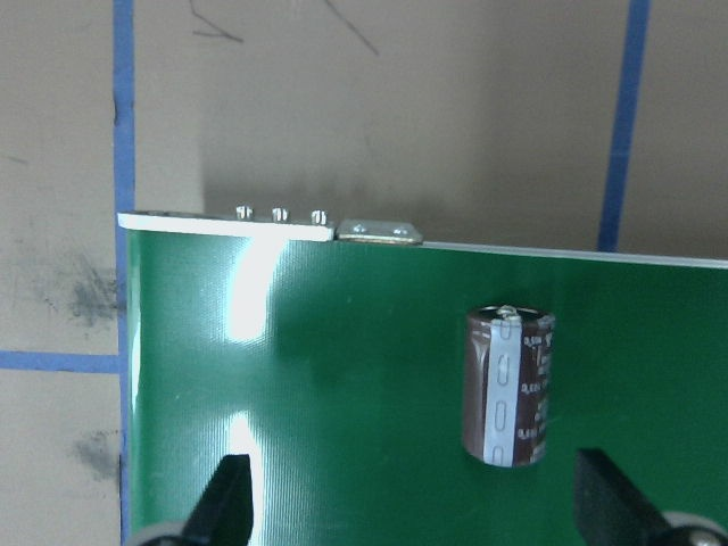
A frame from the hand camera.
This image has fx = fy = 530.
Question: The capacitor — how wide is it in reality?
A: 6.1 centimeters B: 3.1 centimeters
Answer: B

